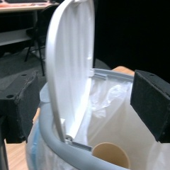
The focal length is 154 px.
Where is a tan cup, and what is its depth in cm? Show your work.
Position in the image: (110, 155)
Endpoints: (94, 146), (128, 159)
Apparent size = √((128 − 94)² + (159 − 146)²) = 36 px
Actual size ≈ 6.8 cm
Distance from the camera = focal length × actual size / apparent size = 154 × 6.8 / 36 = 29.1 cm
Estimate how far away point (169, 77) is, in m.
1.155
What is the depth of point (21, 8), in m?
1.417
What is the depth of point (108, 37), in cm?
156.4
